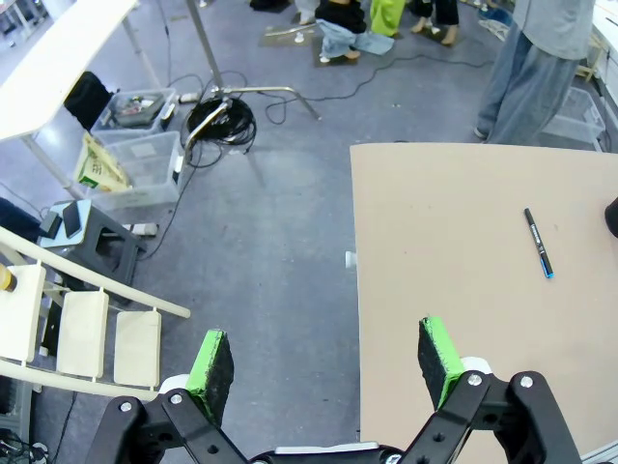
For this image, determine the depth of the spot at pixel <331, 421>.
About 46.6 in from the camera.
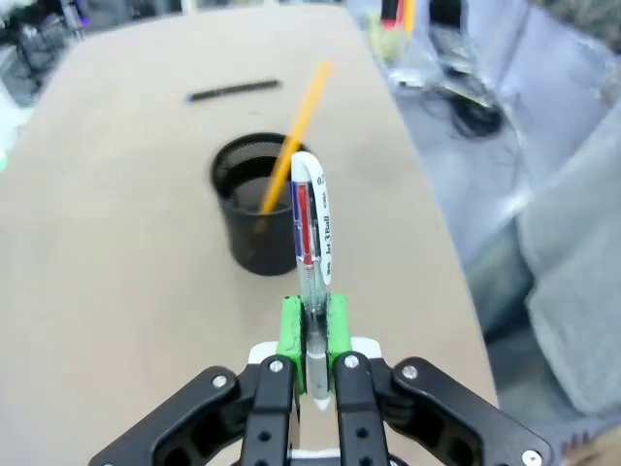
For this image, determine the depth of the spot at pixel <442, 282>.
About 12.7 in from the camera.
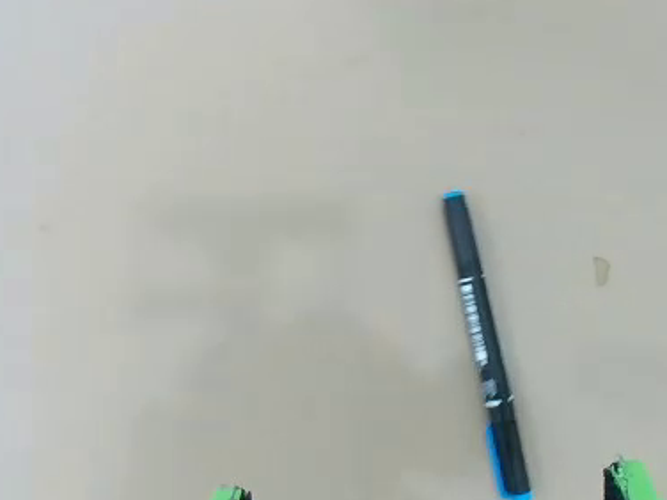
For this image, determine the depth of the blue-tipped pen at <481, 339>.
About 9.8 in from the camera.
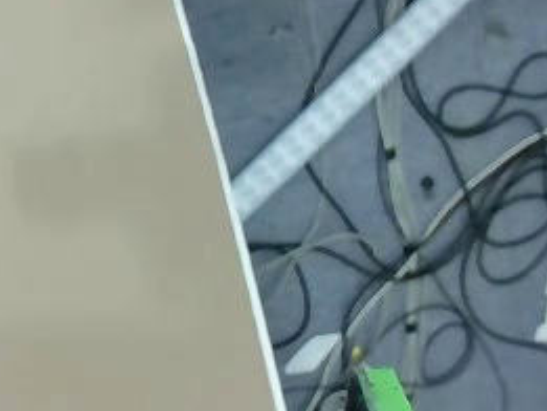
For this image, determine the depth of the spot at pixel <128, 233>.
About 13.6 in from the camera.
